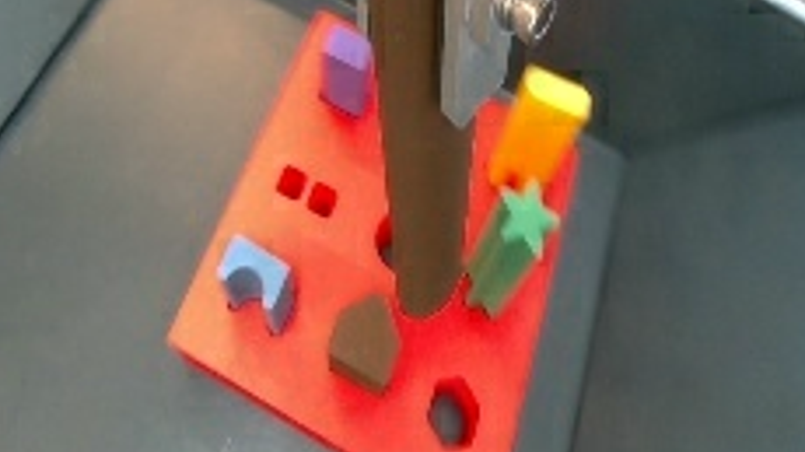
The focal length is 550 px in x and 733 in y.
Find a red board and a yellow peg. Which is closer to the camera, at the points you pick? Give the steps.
Red board: pixel (313, 190), depth: about 40.7 cm
Yellow peg: pixel (547, 113), depth: about 34.2 cm
Depths: 34.2 < 40.7
Closer to the camera: yellow peg
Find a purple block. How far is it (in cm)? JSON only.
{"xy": [344, 54], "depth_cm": 38.9}
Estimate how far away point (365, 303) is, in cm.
32.9
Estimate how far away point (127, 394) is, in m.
0.389
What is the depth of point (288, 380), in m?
0.357
